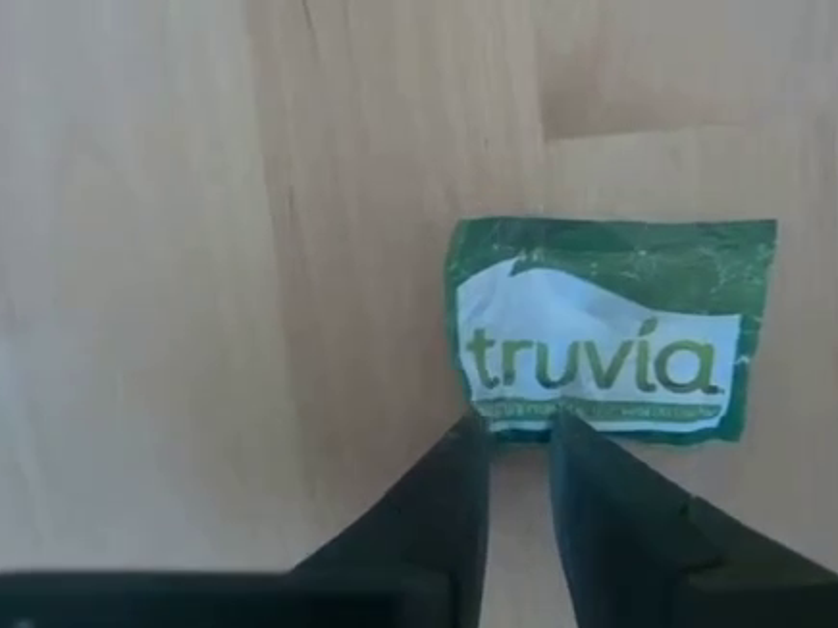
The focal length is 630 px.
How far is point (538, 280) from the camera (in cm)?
9.3
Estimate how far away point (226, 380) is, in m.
0.10
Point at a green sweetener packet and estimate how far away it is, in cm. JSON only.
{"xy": [605, 309], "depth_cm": 9.3}
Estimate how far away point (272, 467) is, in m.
0.10
